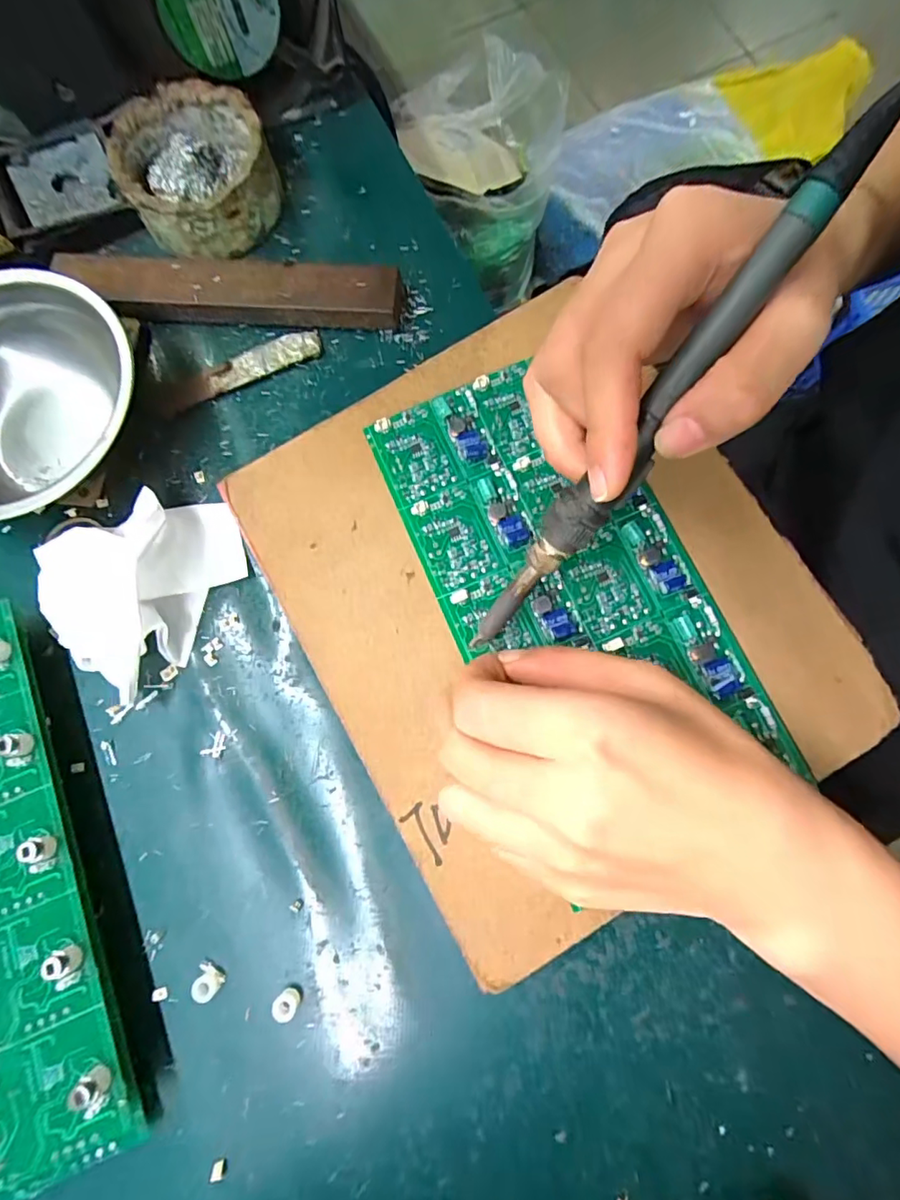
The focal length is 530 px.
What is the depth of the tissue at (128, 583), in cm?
26.2
